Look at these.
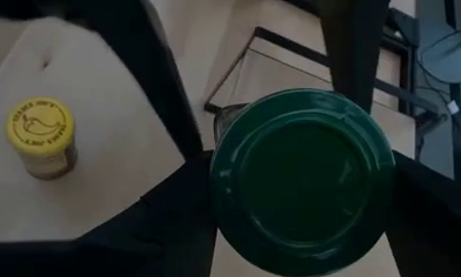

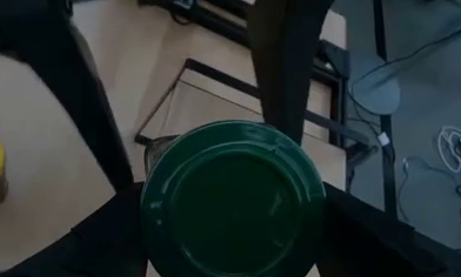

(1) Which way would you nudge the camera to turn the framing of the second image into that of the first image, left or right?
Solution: left
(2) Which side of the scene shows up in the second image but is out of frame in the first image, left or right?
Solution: right
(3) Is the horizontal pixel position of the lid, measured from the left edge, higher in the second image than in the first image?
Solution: no
